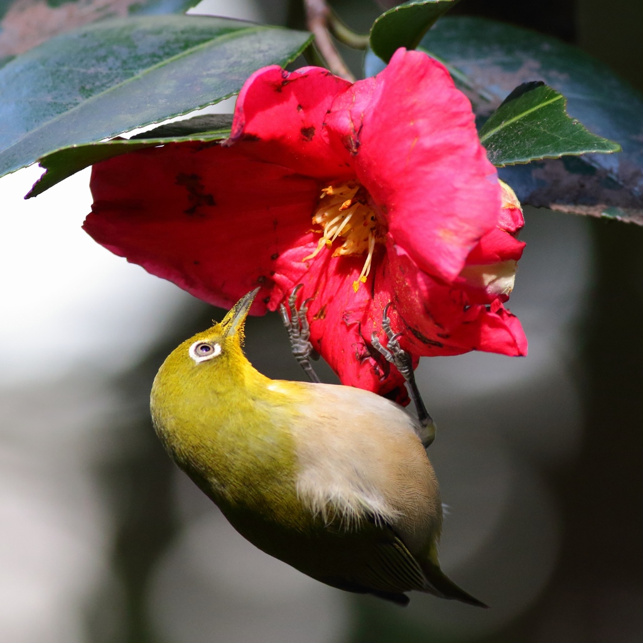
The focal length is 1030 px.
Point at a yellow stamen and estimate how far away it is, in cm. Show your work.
Location: (348, 224)
Edge pixels: (335, 184), (365, 282)
Size in the image = √((365 - 335)² + (282 - 184)²) = 102 px
Actual size ≈ 2.0 cm
Distance = focal length · actual size / size in the image = 1030 · 2.0 / 102 = 20.2 cm
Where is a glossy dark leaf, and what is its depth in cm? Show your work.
Location: (121, 146)
Edge pixels: (26, 196), (231, 117)
Size in the image = √((231 - 26)² + (196 - 117)²) = 220 px
Actual size ≈ 3.5 cm
Distance = focal length · actual size / size in the image = 1030 · 3.5 / 220 = 16.4 cm
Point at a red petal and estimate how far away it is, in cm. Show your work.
Location: (203, 218)
Edge pixels: (95, 196), (315, 239)
Size in the image = √((315 - 95)² + (239 - 196)²) = 224 px
Actual size ≈ 4.2 cm
Distance = focal length · actual size / size in the image = 1030 · 4.2 / 224 = 19.3 cm
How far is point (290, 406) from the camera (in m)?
0.248
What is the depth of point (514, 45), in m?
0.250
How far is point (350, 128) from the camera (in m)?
0.169
